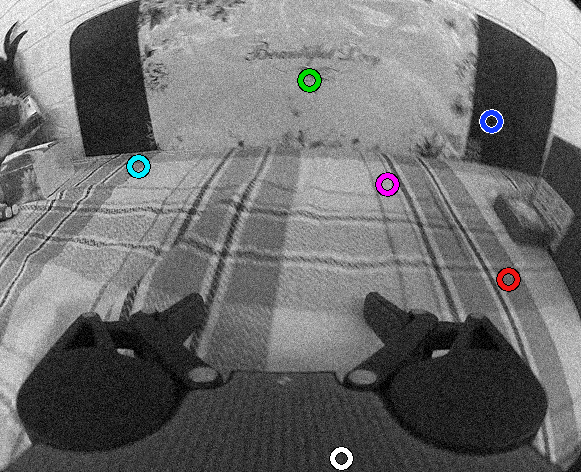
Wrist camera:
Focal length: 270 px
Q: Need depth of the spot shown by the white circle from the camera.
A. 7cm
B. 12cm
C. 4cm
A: C.
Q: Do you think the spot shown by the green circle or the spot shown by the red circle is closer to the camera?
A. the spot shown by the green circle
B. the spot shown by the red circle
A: B.
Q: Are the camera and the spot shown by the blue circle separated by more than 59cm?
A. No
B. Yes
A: A.
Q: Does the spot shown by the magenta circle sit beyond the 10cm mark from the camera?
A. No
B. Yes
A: B.
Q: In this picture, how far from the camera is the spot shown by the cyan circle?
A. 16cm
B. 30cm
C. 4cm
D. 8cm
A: B.
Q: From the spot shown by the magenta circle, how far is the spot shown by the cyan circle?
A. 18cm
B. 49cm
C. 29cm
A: C.
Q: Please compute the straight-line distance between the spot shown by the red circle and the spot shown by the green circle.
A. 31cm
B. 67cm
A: A.
